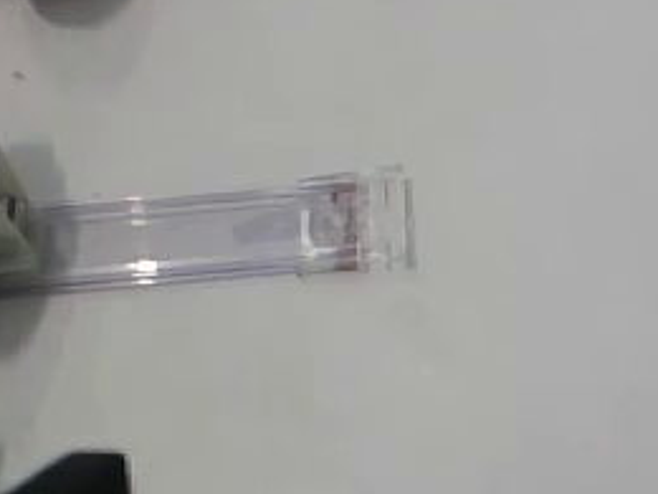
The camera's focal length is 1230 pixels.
Relative to the camera, point 337,348 sits at a depth of 38.2 centimeters.
The real-world distance between point 428,361 and point 337,348 is approximately 2.8 centimeters.
The depth of point 550,312 is 37.9 centimeters.
The Euclidean distance from point 6,490 to point 509,305 measures 15.5 centimeters.
